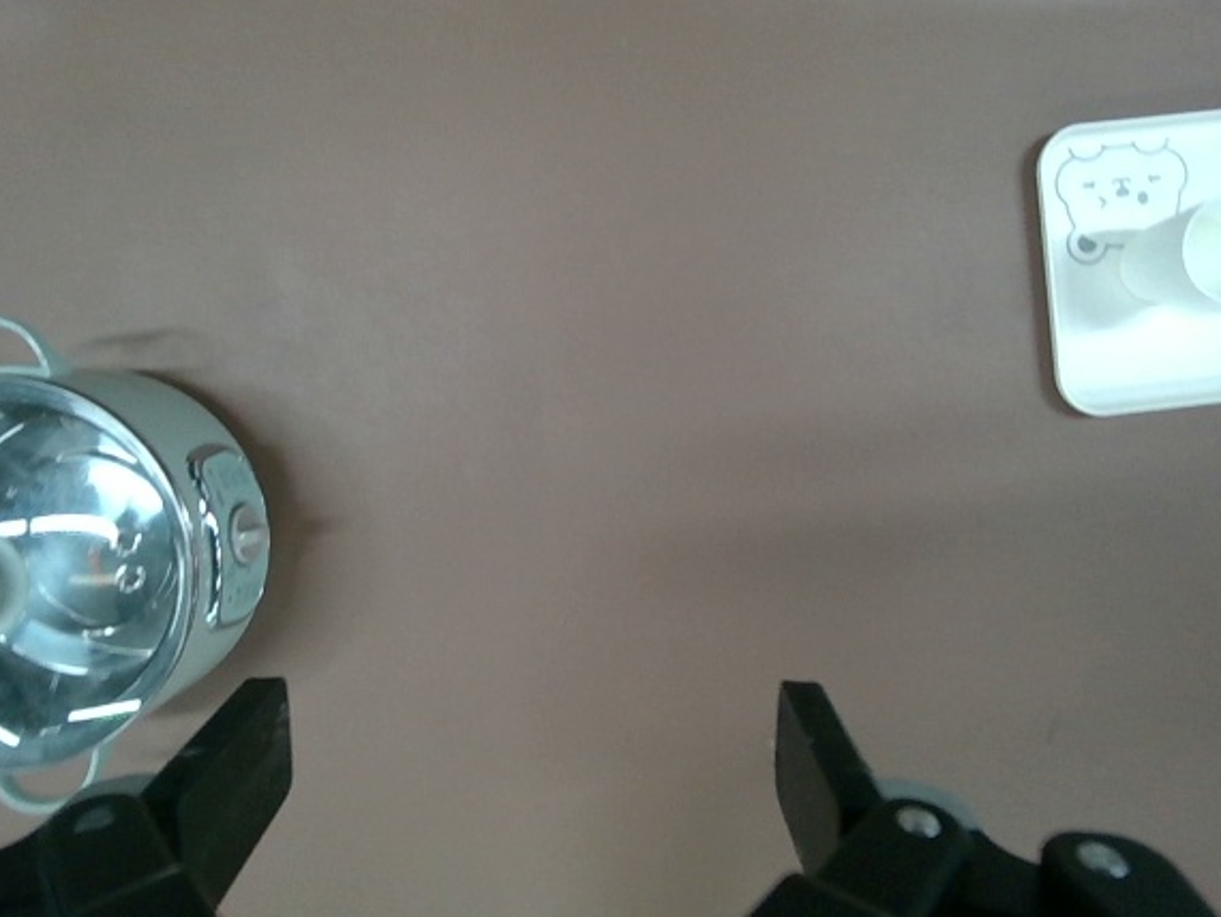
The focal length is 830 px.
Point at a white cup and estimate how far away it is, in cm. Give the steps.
Pixel: (1200, 258)
Edges: (1192, 211), (1192, 307)
Size in the image = 307 - 211 = 96 px
Physical size ≈ 6.7 cm
Distance = focal length × physical size / size in the image = 830 × 6.7 / 96 = 57.9 cm
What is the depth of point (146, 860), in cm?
9.4
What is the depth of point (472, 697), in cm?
64.0
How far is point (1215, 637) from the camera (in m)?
0.646
